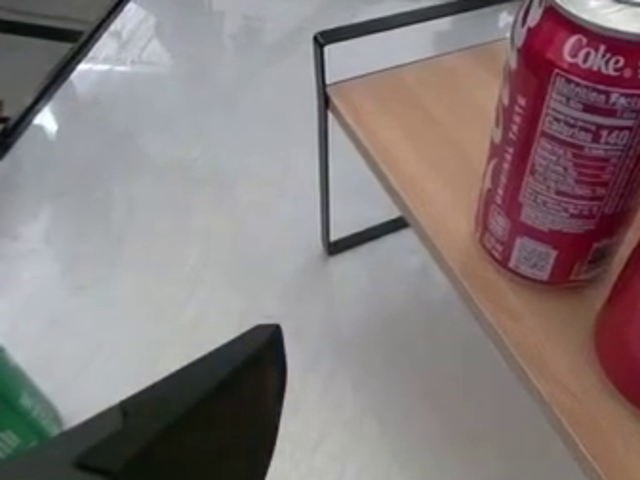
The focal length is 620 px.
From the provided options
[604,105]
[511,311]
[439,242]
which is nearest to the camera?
[604,105]

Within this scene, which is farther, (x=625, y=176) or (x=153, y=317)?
(x=153, y=317)

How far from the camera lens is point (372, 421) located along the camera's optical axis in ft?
1.25

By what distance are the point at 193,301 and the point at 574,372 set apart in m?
0.28

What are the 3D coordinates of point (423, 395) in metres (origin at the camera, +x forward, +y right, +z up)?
(0.389, 0.067, -0.099)

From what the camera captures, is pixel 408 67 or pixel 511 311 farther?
pixel 408 67

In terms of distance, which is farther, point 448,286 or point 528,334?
point 448,286

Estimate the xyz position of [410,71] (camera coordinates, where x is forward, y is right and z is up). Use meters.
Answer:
(0.358, 0.053, 0.098)

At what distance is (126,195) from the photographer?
1.676 feet

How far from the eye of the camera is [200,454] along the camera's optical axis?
0.08m

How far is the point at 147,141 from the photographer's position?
0.55m

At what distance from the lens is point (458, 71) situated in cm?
36.0

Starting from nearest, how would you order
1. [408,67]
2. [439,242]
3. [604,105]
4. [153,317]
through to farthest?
[604,105], [439,242], [408,67], [153,317]

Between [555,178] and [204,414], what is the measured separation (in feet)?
0.55

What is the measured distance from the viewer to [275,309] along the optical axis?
1.435 feet

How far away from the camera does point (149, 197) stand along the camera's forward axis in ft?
1.67

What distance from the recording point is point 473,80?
355mm

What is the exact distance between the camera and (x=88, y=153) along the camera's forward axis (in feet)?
1.78

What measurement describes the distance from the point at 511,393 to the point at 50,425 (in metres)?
0.27

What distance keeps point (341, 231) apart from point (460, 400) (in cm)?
16.1

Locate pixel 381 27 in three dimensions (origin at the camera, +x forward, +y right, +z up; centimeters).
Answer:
(32.9, 3.4, 11.2)

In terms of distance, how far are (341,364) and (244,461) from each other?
1.055 ft

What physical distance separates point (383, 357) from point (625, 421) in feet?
0.66
